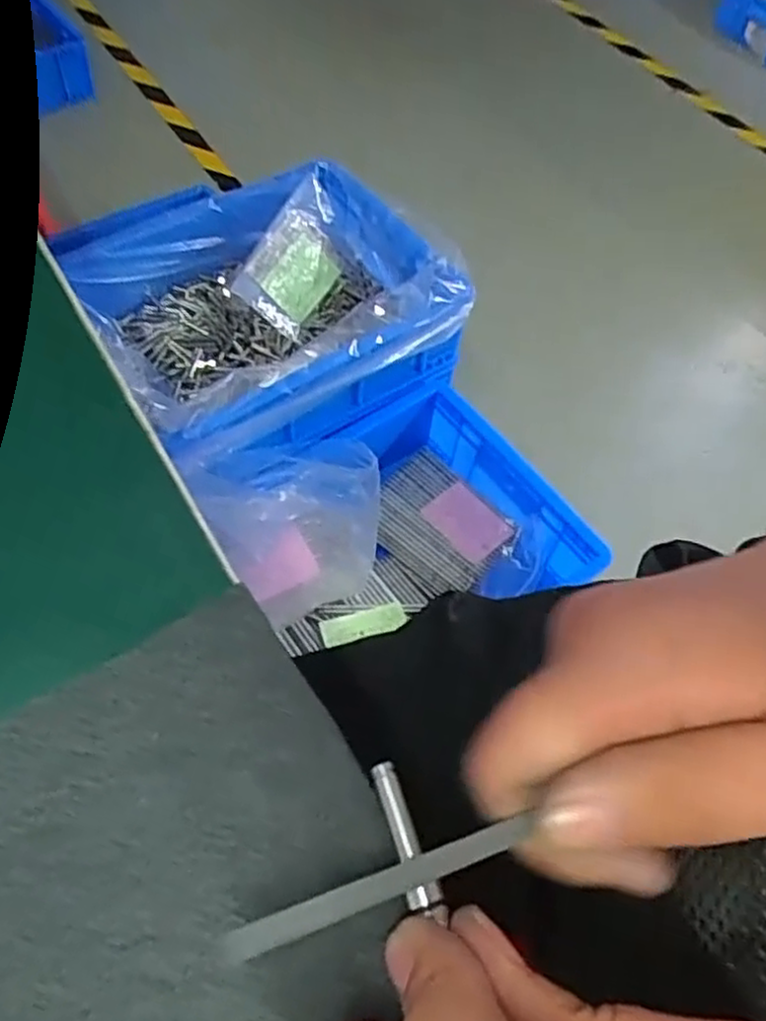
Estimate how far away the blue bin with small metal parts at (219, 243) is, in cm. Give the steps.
Opposite edges: (142, 410), (455, 258)
Real size ≈ 40.2 cm
Size in pixels = √((455 − 142)² + (410 − 258)²) = 348 px
Focal length ≈ 750 px
Distance = focal length × real size ÷ size in pixels = 750 × 40.2 ÷ 348 = 86.6 cm
